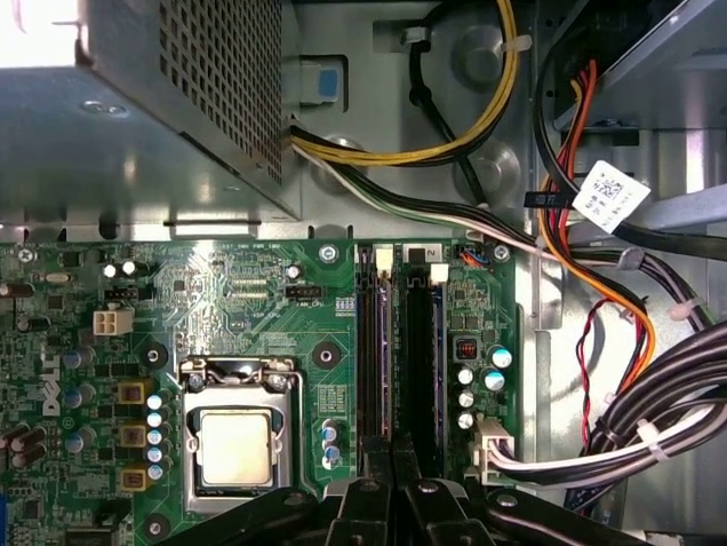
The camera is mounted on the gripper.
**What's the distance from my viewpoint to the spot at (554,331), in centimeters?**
Somewhere near 19.9 centimetres.

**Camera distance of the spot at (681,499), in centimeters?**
20.3 centimetres.

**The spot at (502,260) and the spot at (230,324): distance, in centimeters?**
About 11.8 centimetres, straight-line.

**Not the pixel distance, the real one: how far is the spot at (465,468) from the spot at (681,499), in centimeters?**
roughly 10.8 centimetres

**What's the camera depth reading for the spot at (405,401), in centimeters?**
The depth is 18.4 centimetres.

